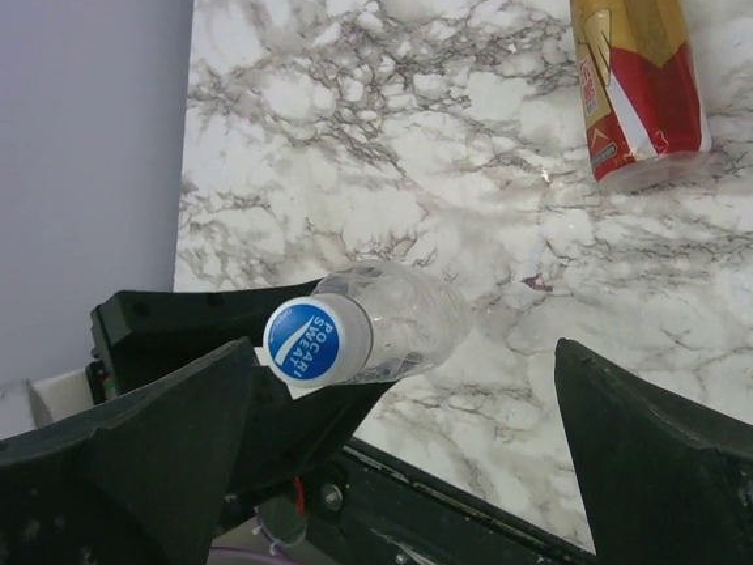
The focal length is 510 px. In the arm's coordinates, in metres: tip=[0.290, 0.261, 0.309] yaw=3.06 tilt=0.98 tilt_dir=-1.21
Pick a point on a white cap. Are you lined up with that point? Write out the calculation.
White cap: at (318, 336)
Going straight down, the gripper lands at: (625, 303)
Offset right in the image ≈ -0.027 m
Offset up in the image ≈ 0.005 m (as if seen from straight overhead; perspective puts the point's pixel below the landing spot)
Image right, in the arm's axes = (cos(yaw), sin(yaw)) = (cos(3.06), sin(3.06)) = (-0.997, 0.082)
Image up, in the arm's axes = (-sin(yaw), cos(yaw)) = (-0.082, -0.997)
Move = offset right * image right + offset up * image up = -0.027 * (-0.997, 0.082) + 0.005 * (-0.082, -0.997) = (0.027, -0.007) m
Goal = tip + move = (0.290, 0.261) + (0.027, -0.007) = (0.317, 0.254) m
Distance to move = sqrt(0.027^2 + (-0.007)^2) = 0.028 m
Lined up (within 0.02 m)? 0.028 >= 0.02, so no
